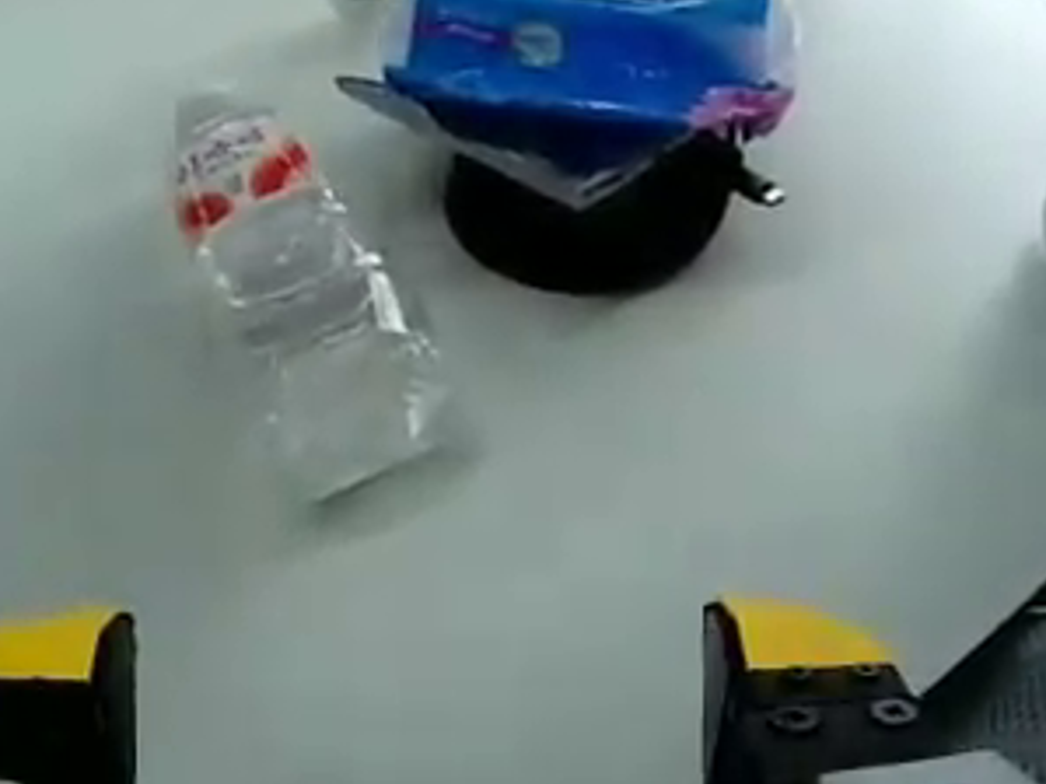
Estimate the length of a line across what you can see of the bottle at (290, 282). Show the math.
Physical size ≈ 4.4 cm
Opposite edges: (223, 311), (368, 251)
Size in pixels = √((368 - 223)² + (311 - 251)²) = 157 px
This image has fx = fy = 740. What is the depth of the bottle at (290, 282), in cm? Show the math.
Depth = focal length × physical size / size in pixels = 740 × 4.4 / 157 = 20.7 cm
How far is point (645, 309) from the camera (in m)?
0.230
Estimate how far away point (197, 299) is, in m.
0.265
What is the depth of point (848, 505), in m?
0.171
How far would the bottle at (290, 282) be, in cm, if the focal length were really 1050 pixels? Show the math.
Depth = focal length × physical size / size in pixels = 1050 × 4.4 / 157 = 29.4 cm
